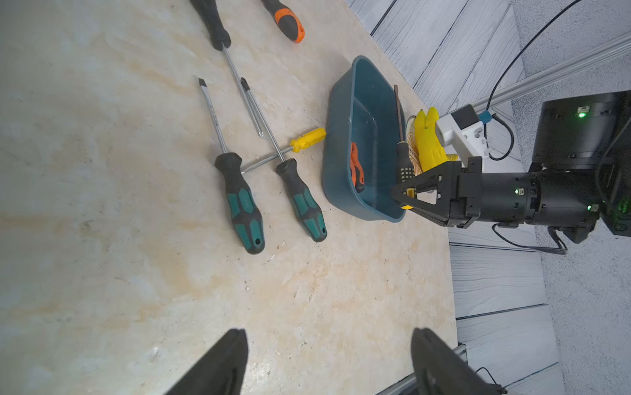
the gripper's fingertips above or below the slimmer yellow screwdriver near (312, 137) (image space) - below
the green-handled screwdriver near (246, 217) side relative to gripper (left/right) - left
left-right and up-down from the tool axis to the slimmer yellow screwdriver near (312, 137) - 1 inch left; 1 inch up
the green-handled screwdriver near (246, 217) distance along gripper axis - 5 inches
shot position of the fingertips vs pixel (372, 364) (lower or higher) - higher
